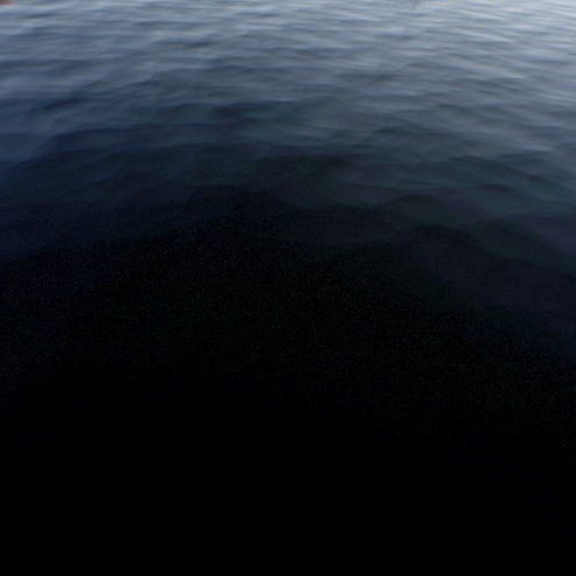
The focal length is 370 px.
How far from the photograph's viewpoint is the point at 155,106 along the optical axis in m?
29.0

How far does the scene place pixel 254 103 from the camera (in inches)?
1204

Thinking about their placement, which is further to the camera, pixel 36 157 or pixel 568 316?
pixel 36 157

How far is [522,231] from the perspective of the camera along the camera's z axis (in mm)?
19154

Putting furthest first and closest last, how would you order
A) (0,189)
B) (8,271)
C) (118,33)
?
1. (118,33)
2. (0,189)
3. (8,271)

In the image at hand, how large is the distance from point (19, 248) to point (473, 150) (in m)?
27.6

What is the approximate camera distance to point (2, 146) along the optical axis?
23.4m

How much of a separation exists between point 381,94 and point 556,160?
15.9 metres

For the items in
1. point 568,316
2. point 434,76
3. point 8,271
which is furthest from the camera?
point 434,76

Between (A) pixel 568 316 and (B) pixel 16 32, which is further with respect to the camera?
(B) pixel 16 32

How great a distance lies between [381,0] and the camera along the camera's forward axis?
244 ft

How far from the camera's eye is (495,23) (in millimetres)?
64562

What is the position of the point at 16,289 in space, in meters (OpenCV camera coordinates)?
(-10.23, 0.08, 15.13)

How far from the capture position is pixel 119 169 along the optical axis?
22112 millimetres

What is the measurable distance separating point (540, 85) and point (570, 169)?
21.0 m

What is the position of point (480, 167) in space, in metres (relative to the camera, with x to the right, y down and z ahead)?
(12.92, -8.01, 24.38)

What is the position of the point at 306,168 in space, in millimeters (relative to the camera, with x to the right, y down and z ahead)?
(1249, -7235, 23148)

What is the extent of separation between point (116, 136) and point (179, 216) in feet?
33.6

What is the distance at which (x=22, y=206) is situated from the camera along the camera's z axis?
19092mm

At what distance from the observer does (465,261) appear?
1723 cm

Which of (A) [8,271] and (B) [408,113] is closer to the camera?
(A) [8,271]

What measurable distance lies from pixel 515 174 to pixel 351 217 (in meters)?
13.1

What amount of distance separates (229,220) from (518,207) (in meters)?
16.4
